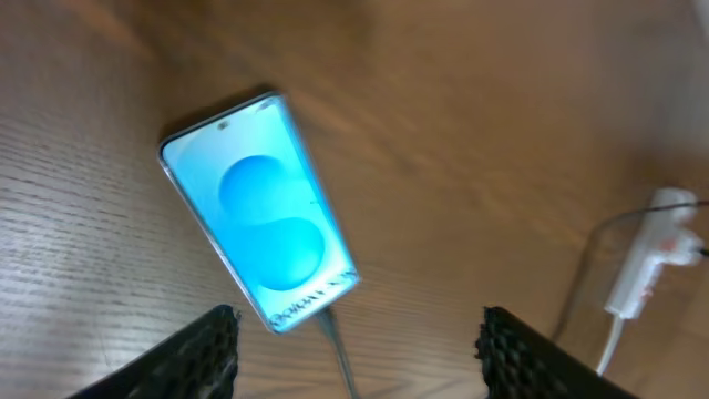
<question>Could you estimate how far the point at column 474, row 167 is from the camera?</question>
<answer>31.2 cm</answer>
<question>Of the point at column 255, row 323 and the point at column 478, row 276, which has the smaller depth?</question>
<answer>The point at column 255, row 323</answer>
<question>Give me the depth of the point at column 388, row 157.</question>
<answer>26.1 cm</answer>
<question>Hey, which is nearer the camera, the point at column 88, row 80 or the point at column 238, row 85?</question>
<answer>The point at column 88, row 80</answer>
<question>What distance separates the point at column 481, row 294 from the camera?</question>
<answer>37.0 cm</answer>
